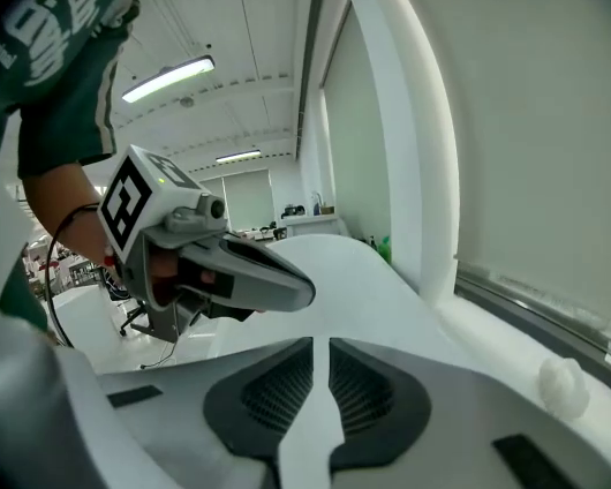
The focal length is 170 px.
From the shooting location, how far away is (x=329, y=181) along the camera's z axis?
1928 millimetres

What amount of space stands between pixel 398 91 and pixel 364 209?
0.855 m

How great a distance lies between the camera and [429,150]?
433 millimetres

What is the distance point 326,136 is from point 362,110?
94.5 centimetres

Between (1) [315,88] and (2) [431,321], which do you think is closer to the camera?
(2) [431,321]

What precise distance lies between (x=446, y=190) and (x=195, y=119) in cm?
346.7

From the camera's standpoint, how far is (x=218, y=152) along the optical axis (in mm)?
3394

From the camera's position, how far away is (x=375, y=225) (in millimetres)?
1120

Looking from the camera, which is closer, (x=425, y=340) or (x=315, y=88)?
(x=425, y=340)

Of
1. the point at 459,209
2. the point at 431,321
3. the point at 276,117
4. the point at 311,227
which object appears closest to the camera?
the point at 431,321

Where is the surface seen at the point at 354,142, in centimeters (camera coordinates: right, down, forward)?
(36.2, -78.8, 119.8)

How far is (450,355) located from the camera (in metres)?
0.248

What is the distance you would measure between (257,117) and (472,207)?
337.7cm

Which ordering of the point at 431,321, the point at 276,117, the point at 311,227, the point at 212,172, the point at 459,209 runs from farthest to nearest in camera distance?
the point at 212,172 > the point at 276,117 > the point at 311,227 > the point at 459,209 > the point at 431,321

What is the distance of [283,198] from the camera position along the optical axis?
4.787 meters

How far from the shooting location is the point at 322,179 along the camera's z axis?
6.348 feet

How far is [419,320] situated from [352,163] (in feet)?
4.208

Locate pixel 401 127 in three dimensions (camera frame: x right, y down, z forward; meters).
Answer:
(0.317, -0.402, 0.475)

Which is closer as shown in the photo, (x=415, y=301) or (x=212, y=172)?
(x=415, y=301)

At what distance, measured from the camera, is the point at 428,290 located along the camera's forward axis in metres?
0.538

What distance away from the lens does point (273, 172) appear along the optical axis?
4.626 metres

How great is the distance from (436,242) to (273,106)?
3.096m

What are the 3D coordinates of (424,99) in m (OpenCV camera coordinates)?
(0.374, -0.477, 0.394)
